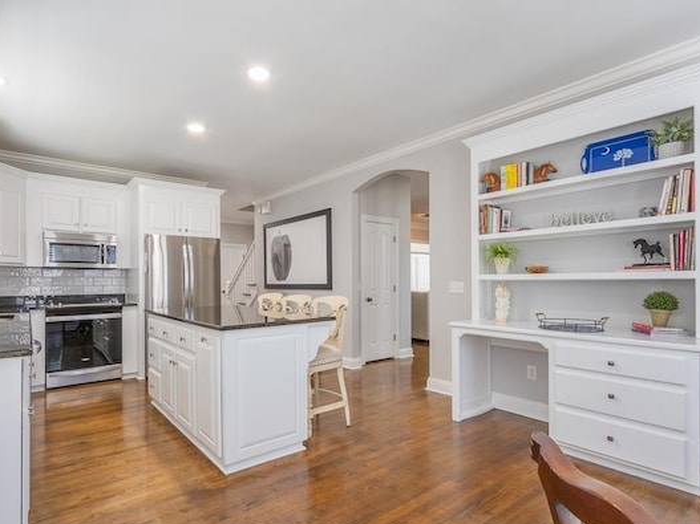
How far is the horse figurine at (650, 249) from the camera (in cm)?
268.2
